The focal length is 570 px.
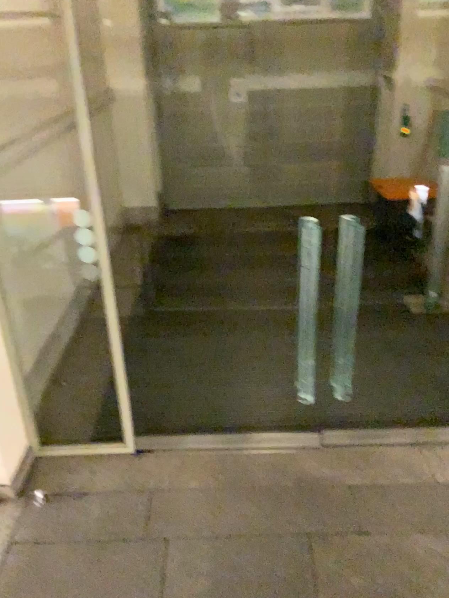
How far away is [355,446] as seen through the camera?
3720mm

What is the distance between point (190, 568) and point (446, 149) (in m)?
3.86

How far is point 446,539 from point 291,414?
129cm

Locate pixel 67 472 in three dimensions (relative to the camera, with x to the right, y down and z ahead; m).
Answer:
(-1.00, 1.11, 3.60)

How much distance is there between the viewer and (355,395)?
423 centimetres

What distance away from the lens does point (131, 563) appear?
2931 mm

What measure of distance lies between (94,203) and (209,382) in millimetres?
1952

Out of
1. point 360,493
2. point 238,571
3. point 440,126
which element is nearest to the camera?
point 238,571

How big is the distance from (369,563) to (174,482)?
122 cm

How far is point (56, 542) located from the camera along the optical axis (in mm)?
3079

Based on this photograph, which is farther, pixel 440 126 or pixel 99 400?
pixel 440 126

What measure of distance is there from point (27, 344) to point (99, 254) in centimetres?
186

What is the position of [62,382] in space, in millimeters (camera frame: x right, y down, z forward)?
(-1273, 650, 4433)

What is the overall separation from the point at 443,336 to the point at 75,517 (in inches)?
133

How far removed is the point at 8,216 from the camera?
3821mm

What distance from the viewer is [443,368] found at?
451 cm

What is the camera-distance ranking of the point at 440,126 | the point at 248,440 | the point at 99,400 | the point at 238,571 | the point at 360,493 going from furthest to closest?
the point at 440,126 > the point at 99,400 > the point at 248,440 > the point at 360,493 > the point at 238,571

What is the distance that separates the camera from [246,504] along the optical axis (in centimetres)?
328

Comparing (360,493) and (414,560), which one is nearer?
(414,560)

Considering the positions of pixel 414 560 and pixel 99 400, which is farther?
pixel 99 400

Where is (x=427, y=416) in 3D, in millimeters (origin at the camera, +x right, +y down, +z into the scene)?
(1440, 834, 3999)

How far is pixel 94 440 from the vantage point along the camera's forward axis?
12.6ft

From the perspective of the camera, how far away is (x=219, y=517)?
3190mm
